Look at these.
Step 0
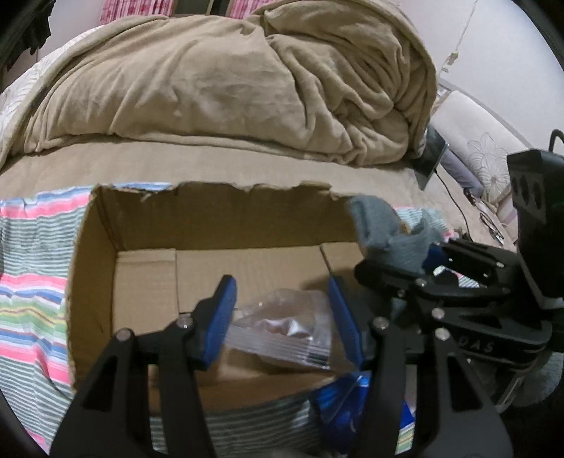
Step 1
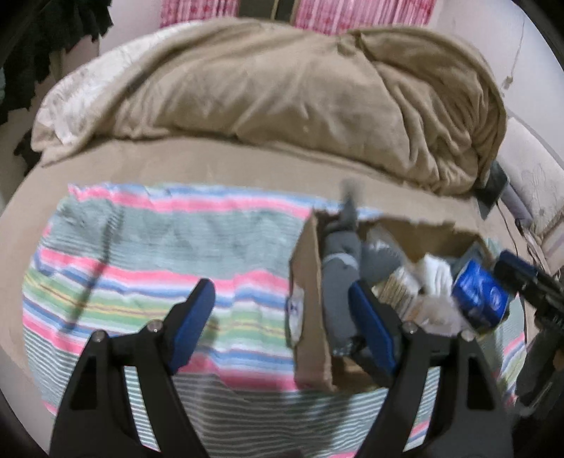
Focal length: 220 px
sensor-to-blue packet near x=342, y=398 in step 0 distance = 104 mm
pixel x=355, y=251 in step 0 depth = 227 mm
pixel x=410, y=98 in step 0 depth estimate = 379 mm
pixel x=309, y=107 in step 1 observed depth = 307 mm
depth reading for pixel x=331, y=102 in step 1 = 306 mm
